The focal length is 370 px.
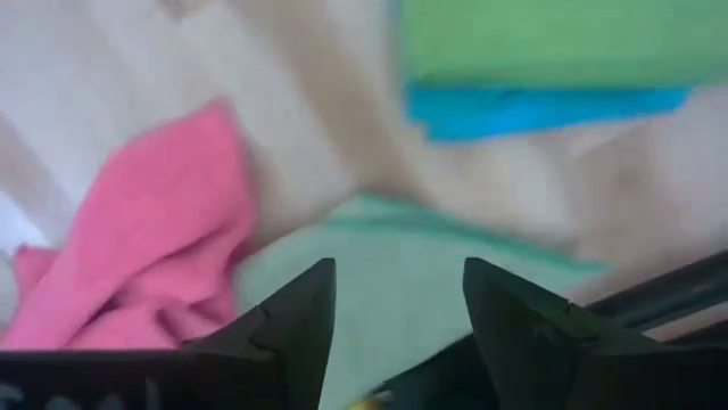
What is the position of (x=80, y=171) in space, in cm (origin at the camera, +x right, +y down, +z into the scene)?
(-19.4, -2.4, 25.0)

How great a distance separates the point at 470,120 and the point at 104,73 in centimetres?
22.5

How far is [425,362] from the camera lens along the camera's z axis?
9.52 inches

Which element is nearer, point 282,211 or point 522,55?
point 522,55

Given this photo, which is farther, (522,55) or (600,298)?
(600,298)

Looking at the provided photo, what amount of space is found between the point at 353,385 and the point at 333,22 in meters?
0.23

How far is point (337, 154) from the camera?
234mm

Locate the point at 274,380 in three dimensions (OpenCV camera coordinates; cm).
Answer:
(-1.4, 2.6, 5.5)

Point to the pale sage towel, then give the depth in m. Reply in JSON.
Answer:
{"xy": [375, 285], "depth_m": 0.234}

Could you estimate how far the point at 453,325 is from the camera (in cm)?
23.4

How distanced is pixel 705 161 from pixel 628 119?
0.06m

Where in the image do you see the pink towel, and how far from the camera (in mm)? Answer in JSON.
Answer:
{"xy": [149, 239], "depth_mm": 217}

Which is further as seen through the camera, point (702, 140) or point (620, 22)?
point (702, 140)

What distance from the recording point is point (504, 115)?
0.20 metres

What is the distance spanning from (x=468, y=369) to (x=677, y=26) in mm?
218

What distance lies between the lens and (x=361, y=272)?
0.23 m

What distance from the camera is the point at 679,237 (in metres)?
0.24

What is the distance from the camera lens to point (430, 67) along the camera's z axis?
180 mm

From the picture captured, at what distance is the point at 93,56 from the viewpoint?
0.738 feet
